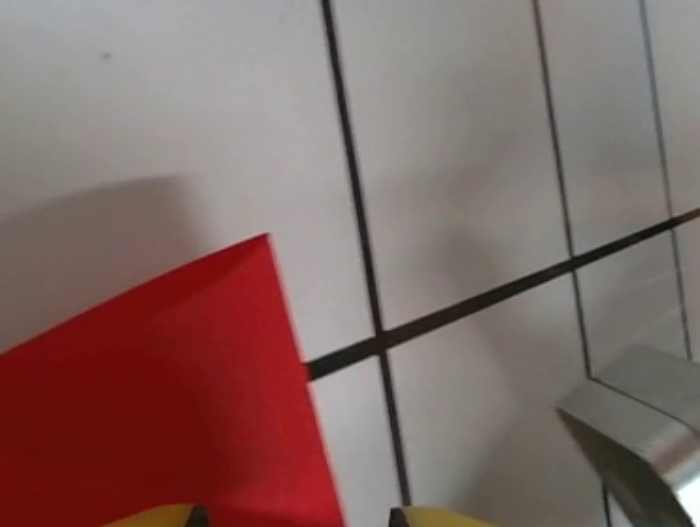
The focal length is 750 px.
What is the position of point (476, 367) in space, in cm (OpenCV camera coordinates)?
(3.1, 2.5, 18.6)

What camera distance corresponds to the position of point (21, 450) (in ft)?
0.306

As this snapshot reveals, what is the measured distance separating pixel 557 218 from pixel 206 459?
0.483 ft

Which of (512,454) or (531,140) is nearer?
(512,454)

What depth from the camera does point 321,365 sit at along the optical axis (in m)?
0.142

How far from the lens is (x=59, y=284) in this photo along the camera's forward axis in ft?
0.333

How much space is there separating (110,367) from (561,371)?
0.153 m

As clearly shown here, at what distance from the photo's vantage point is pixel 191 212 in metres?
0.120

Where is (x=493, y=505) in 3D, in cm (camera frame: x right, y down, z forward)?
(3.5, 6.0, 18.7)

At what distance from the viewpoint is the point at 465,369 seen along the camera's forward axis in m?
0.182

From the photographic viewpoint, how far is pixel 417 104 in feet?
0.571

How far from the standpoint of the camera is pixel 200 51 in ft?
0.408

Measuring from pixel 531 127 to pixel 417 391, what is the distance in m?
0.093

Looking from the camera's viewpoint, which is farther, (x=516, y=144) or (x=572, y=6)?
(x=572, y=6)

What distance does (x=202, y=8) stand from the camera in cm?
12.6

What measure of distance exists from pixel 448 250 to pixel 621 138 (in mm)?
127

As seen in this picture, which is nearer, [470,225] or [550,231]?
[470,225]

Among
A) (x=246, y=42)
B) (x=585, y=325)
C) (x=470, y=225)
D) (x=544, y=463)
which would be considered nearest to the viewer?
(x=246, y=42)

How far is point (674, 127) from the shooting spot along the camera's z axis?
0.324 m

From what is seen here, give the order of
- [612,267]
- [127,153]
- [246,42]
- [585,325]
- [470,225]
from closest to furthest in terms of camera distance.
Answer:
[127,153] → [246,42] → [470,225] → [585,325] → [612,267]

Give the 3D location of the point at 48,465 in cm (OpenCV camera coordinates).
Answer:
(-4.0, 2.7, 9.6)

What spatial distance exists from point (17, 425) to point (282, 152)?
68 mm

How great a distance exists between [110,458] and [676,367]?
0.346 feet
